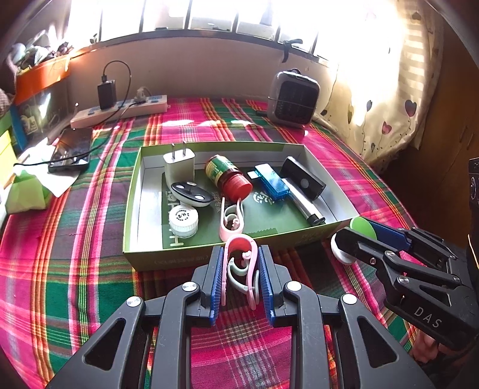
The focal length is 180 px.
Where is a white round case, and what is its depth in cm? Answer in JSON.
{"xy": [183, 220], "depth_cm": 15.8}
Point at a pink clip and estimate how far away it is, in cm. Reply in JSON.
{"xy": [241, 260], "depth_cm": 12.2}
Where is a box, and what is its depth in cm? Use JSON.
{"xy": [179, 260], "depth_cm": 13.5}
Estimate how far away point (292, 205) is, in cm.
22.4
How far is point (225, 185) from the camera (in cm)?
19.6
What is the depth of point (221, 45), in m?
0.390
